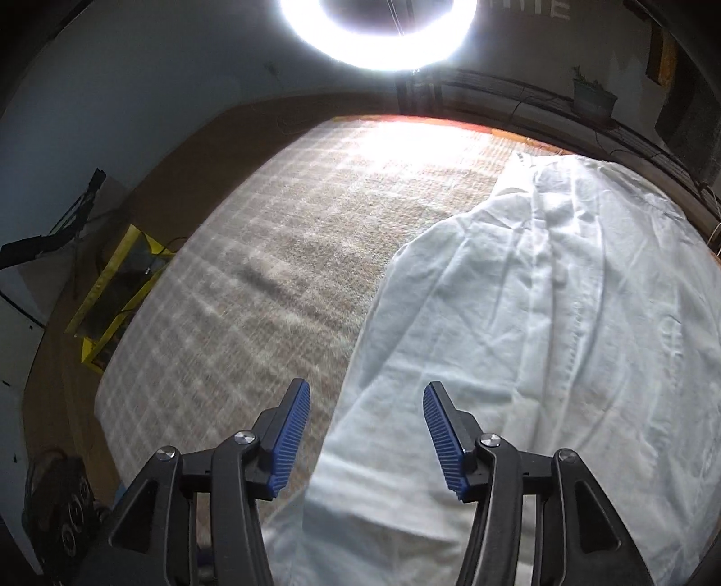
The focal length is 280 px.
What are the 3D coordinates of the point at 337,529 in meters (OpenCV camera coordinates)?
(-0.015, 0.123, 0.120)

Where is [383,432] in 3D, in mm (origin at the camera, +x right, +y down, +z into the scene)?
(11, 71, 152)

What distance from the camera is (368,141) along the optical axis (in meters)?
0.340

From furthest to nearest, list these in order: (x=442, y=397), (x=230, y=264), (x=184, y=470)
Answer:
1. (x=230, y=264)
2. (x=442, y=397)
3. (x=184, y=470)

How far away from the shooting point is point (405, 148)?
0.309 metres

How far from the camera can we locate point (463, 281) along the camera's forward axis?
0.601ft

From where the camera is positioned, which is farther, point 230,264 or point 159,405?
point 230,264

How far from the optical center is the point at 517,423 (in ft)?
0.433

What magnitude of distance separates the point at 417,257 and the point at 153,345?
304 millimetres

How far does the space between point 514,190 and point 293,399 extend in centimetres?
25.7

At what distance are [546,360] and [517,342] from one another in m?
0.023

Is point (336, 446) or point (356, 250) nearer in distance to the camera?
point (336, 446)

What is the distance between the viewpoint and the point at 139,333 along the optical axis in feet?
0.908

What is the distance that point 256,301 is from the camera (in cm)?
24.0

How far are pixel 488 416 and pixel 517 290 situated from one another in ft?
0.290

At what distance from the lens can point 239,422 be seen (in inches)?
7.35

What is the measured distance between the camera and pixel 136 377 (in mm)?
242

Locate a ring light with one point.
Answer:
(378, 32)
